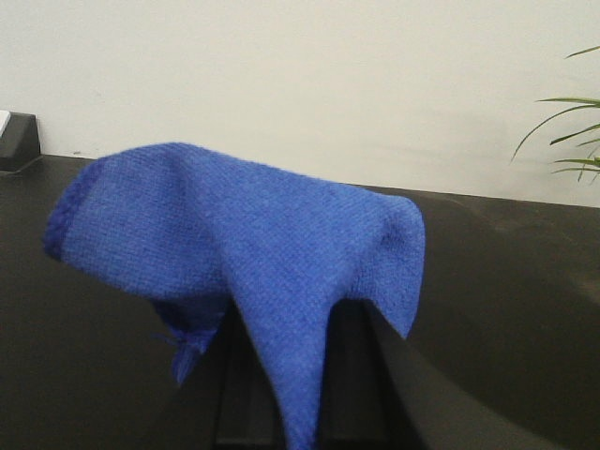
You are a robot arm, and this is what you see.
The camera sees the white wall at pixel (280,74) at a depth of 78 centimeters.
Relative to the camera, the cloth at pixel (252,245) sits at a depth of 11 centimeters.
The surface at (298,390) has a depth from the camera of 9 centimeters.
The camera's distance to the surface at (194,409) comes out to 8 centimeters.
The straight-line distance between the white wall at pixel (280,74) and the cloth at pixel (252,245) is 71 centimeters.
